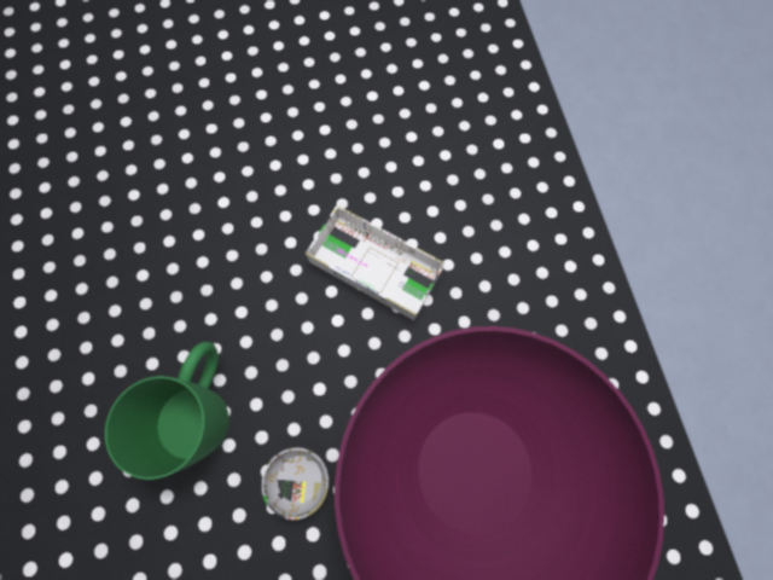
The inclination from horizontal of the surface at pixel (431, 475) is 0°.
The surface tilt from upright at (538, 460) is 55°.
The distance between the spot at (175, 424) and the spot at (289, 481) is 11 cm.
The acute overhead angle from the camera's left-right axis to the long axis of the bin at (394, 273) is 30°.
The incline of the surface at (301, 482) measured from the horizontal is 0°.
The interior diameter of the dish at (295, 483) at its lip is 5 cm.
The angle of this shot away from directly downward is 14°.
